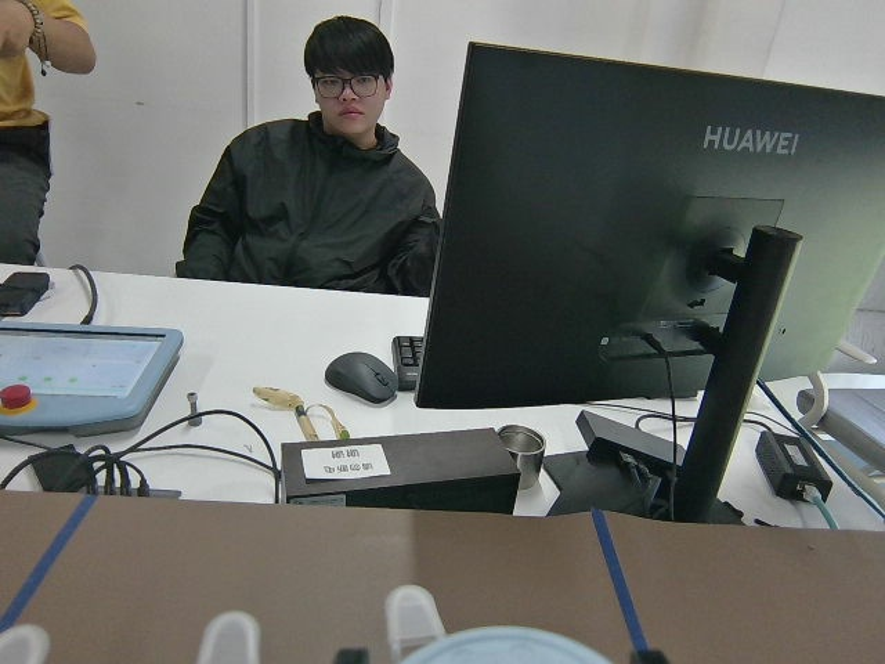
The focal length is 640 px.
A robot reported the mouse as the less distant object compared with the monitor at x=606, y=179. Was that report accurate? No
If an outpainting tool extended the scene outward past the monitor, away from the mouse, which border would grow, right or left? Right
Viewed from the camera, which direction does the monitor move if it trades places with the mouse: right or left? Left
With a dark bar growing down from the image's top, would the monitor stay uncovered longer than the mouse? No
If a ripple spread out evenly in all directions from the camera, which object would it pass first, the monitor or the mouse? The monitor
